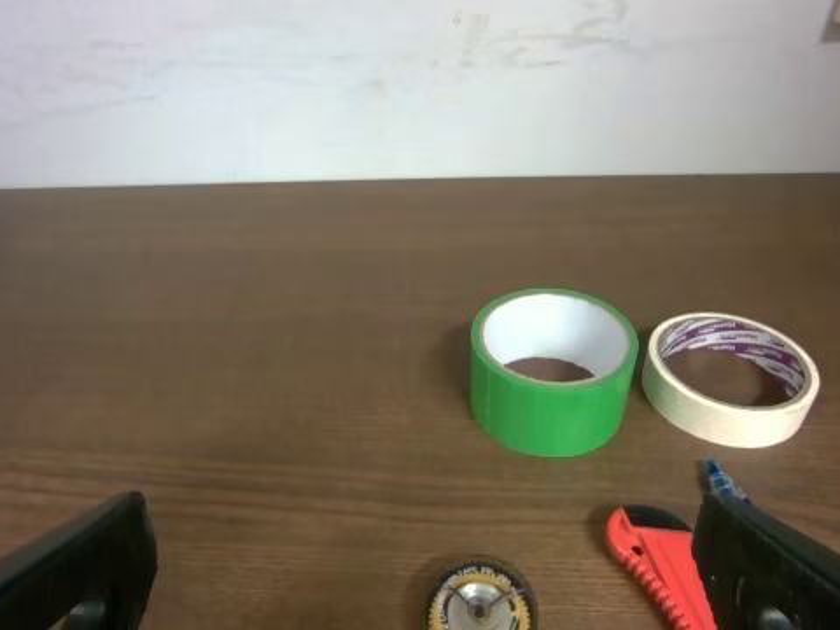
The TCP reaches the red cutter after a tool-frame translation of 9.6 cm to the right, 12.0 cm down and 11.5 cm forward.
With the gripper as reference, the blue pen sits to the right.
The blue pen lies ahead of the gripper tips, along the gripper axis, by 14.9 cm.
